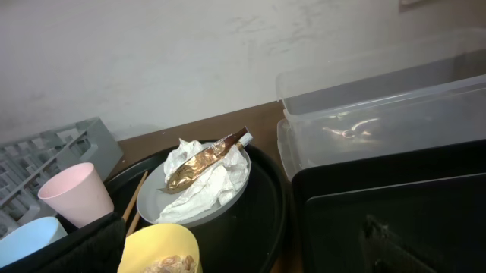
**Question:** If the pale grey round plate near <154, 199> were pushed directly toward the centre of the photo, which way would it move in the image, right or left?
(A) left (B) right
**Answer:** B

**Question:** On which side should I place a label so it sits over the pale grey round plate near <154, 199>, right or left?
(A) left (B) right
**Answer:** A

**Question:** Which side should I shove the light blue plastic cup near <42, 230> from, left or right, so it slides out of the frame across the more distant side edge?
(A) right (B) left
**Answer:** B

